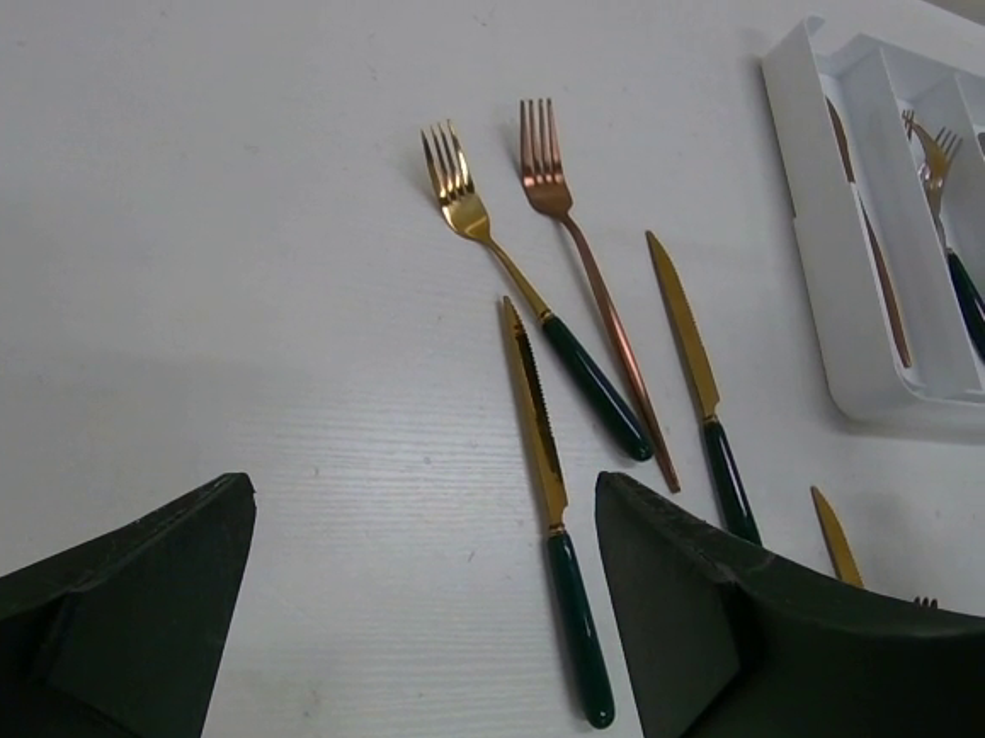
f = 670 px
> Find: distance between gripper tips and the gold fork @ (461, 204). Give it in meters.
0.217 m
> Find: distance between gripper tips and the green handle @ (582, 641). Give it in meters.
0.166 m
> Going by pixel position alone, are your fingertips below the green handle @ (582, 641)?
no
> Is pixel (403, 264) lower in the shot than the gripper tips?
no
